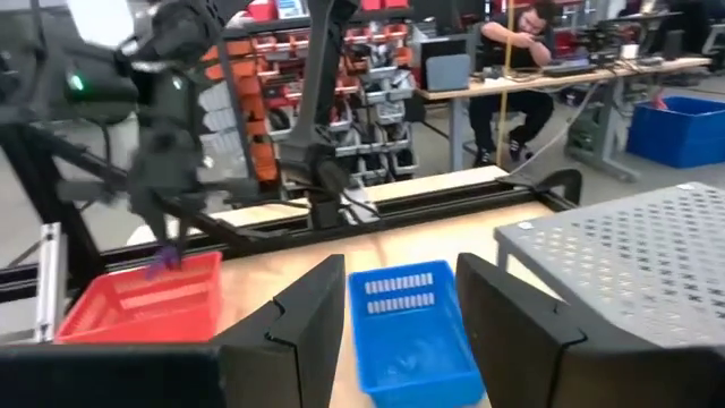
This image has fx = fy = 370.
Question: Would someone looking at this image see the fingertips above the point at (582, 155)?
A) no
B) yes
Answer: A)

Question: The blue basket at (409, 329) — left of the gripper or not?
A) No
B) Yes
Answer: A)

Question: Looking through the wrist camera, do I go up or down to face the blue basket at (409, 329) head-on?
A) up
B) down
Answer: B)

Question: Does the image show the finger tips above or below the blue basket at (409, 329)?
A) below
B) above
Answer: B)

